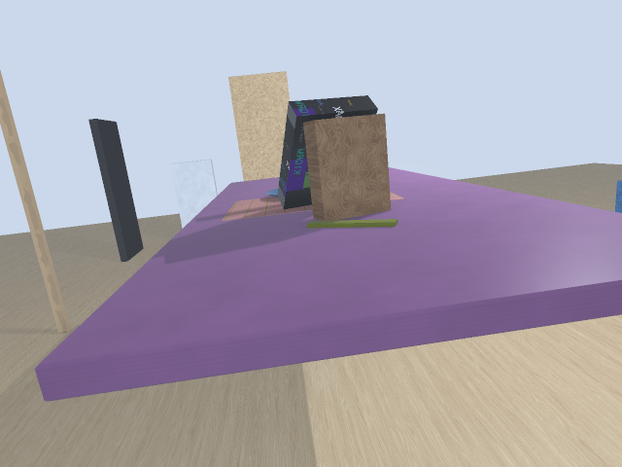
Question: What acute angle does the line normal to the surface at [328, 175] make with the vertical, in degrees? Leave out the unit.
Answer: 90

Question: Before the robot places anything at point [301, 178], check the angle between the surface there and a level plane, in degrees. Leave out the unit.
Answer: 50

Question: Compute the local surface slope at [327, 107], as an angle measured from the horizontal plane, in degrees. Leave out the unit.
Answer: 40

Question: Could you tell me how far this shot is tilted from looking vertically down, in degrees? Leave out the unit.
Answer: 77

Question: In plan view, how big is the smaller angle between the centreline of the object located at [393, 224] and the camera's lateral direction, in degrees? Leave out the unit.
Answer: 22

